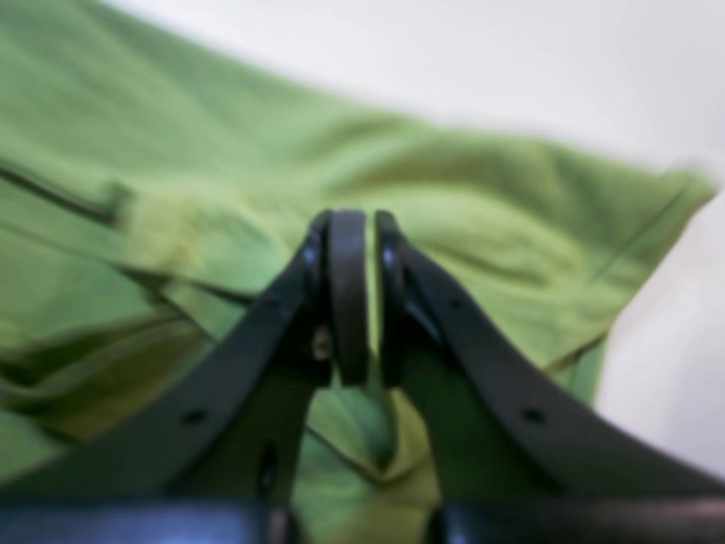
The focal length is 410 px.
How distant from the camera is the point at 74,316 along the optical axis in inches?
5.66

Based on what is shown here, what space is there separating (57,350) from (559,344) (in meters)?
0.175

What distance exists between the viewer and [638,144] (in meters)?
0.199

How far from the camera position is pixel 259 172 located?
0.518 feet

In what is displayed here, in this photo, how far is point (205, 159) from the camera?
15.9cm

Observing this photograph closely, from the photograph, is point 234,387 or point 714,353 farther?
point 714,353

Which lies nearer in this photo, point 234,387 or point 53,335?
point 234,387

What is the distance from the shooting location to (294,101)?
0.160m

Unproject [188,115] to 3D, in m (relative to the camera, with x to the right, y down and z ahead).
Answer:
(-0.068, -0.062, 0.163)

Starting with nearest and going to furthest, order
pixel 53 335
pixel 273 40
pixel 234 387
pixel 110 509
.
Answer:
pixel 110 509
pixel 234 387
pixel 53 335
pixel 273 40

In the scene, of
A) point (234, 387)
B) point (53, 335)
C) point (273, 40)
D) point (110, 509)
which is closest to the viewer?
point (110, 509)

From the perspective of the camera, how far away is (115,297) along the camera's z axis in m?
0.146

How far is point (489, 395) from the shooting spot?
0.060 meters

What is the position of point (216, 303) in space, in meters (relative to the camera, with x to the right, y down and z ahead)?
(-0.051, 0.011, 0.145)

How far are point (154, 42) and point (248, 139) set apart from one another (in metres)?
0.064

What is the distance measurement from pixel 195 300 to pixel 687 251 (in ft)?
0.705

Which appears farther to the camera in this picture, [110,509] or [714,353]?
[714,353]

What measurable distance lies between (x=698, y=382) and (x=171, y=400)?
0.213 meters

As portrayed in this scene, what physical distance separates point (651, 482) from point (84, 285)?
16.6 cm

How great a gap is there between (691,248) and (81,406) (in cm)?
26.0

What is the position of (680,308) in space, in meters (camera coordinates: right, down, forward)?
(0.143, 0.016, 0.184)

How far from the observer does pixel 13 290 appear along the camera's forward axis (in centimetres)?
14.5

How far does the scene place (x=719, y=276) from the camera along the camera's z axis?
0.189m
